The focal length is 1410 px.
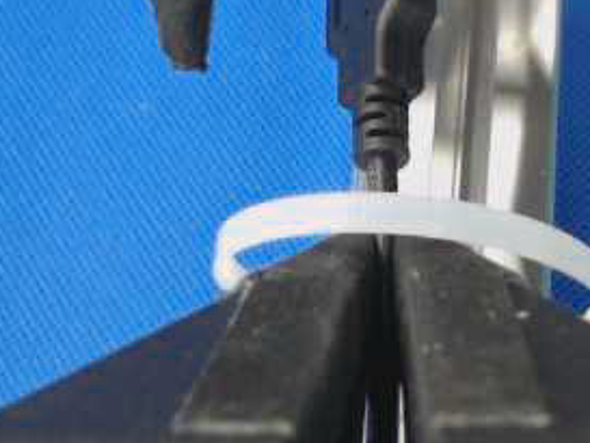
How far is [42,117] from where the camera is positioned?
9.68 inches

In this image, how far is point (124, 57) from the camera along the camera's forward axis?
9.90 inches

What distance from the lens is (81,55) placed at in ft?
0.825

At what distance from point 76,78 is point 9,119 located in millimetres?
14

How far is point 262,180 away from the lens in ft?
0.792

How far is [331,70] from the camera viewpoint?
0.251 meters

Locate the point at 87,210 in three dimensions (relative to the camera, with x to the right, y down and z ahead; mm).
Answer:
(-35, -2, 239)

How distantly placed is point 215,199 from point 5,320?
0.040 meters

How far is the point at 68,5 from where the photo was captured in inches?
10.07

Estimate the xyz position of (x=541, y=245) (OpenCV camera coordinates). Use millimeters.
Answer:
(27, 3, 154)

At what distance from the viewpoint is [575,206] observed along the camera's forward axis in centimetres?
24.0

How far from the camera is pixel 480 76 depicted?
0.739 feet

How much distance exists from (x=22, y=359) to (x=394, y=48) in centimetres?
9.1

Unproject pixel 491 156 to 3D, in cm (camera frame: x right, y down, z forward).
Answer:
(3.0, -1.0, 21.6)

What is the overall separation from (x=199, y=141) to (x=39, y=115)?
28 millimetres

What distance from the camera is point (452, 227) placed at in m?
0.165
